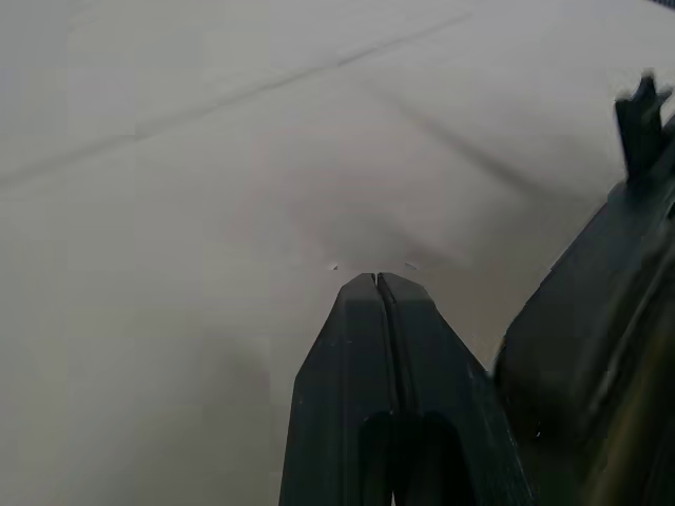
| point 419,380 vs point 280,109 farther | point 280,109 |
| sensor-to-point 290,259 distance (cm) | 17 |
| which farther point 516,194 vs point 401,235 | point 516,194 |
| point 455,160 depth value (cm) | 23 |
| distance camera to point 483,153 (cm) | 24 |
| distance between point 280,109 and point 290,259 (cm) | 11 |
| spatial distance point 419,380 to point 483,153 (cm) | 21 |
